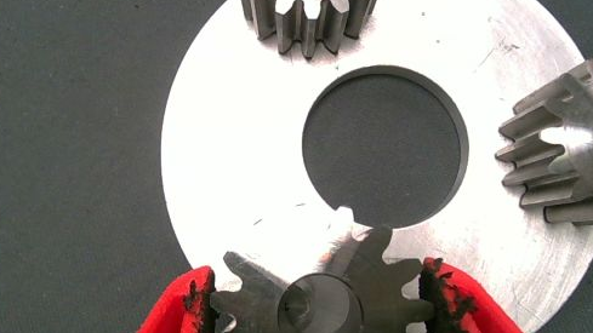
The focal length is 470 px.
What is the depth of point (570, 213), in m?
0.127
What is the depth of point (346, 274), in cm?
8.6
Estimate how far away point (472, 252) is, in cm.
13.9
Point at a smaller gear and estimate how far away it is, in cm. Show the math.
Pixel: (583, 150)
Opposite edges: (578, 65), (578, 223)
Size in the image = 223 - 65 = 158 px
Real size ≈ 4.2 cm
Distance from the camera = focal length * real size / size in the image = 470 * 4.2 / 158 = 12.5 cm
